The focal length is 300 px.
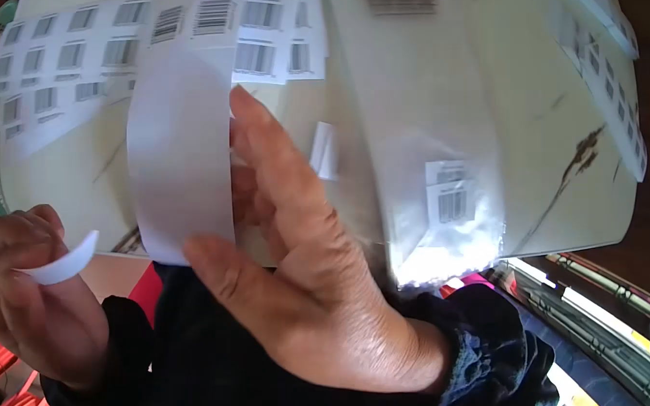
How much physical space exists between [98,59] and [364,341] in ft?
0.753

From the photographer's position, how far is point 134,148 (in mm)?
138

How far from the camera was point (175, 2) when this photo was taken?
0.440 feet

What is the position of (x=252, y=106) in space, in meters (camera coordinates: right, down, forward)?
(-0.031, -0.042, 0.122)

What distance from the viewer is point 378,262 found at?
20.4cm

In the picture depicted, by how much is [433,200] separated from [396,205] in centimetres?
2.7

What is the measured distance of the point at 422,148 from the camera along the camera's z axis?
0.182m

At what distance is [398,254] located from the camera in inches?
7.18

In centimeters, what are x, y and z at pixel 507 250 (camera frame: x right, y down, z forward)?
(16.2, 4.1, 22.4)

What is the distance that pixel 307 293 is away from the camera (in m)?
0.112

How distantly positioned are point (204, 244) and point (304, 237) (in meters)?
0.042

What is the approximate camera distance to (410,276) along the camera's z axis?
0.188 metres

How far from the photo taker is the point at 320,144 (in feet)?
0.595

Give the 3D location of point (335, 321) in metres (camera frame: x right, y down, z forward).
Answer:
(0.005, 0.045, 0.107)

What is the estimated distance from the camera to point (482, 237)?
0.206 metres
